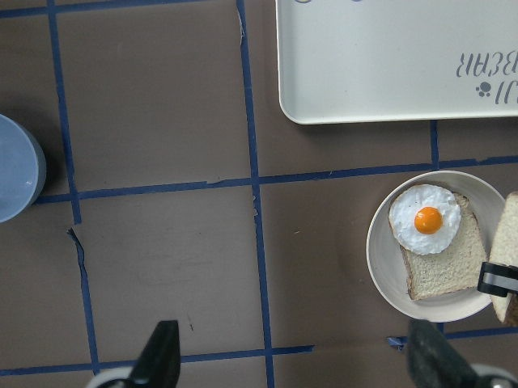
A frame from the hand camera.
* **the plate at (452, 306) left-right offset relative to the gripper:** right by 23.9 cm
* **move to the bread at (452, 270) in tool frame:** right by 23.5 cm; down by 7.8 cm; forward by 32.6 cm
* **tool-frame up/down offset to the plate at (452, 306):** down by 12.9 cm
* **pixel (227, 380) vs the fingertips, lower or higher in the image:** lower
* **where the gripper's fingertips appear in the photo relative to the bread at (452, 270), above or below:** below
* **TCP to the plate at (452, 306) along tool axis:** 32.8 cm
